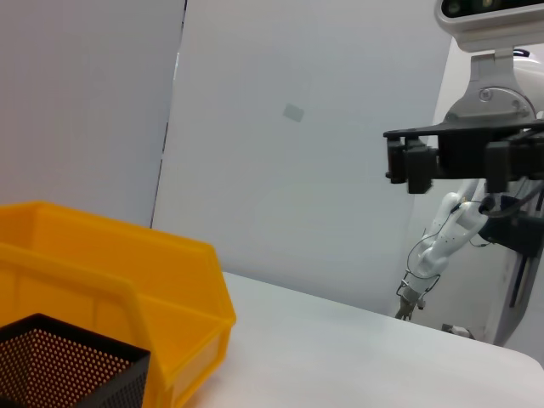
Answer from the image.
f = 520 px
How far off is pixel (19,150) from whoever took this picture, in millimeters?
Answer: 534 mm
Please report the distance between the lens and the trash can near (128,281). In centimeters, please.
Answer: 33.4 cm
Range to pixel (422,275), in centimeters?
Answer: 191.3 cm
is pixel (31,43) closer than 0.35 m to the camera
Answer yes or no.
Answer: No
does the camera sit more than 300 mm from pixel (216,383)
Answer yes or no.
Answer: Yes
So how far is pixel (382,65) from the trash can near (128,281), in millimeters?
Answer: 564 mm
